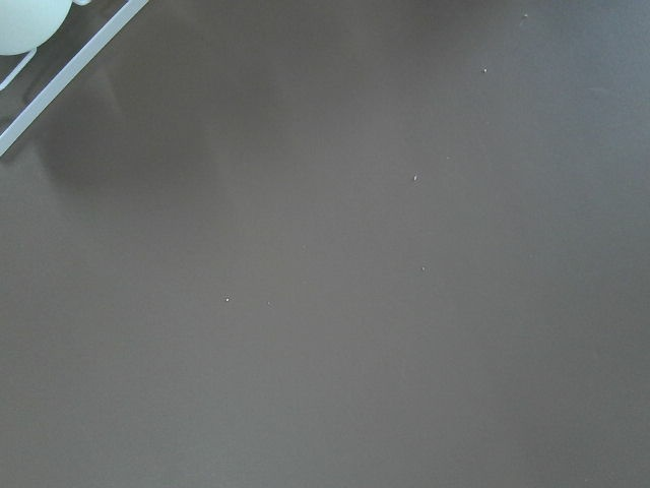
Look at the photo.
the spot at pixel (474,212) depth from viewpoint ... 342 mm.
the spot at pixel (468,222) depth (from camera) ... 342 mm.
the spot at pixel (18,423) distance from viewpoint ... 354 mm.
